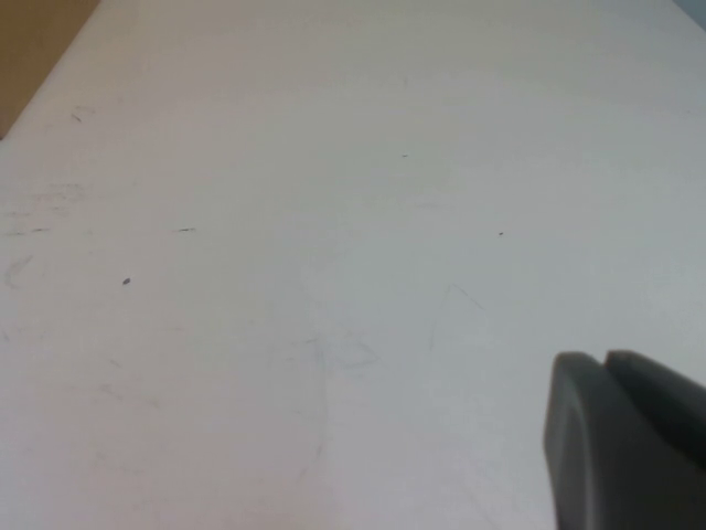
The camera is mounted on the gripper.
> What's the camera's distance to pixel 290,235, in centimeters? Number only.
36.5
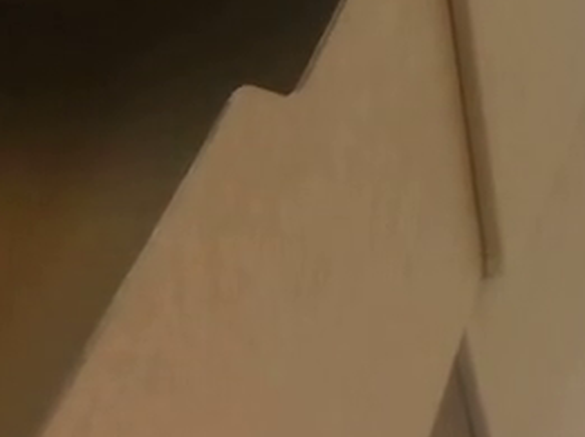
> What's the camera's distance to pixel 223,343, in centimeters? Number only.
25.2
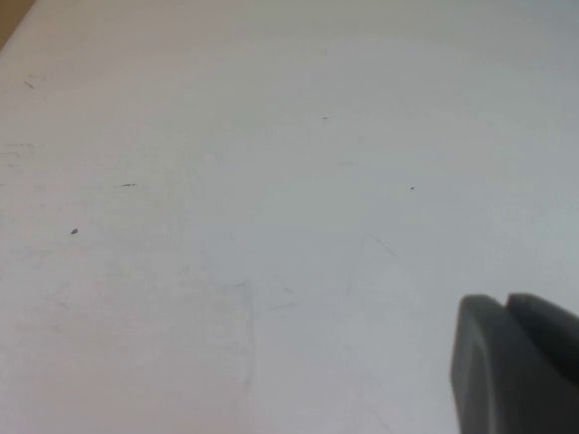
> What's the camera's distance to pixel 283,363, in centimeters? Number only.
27.0
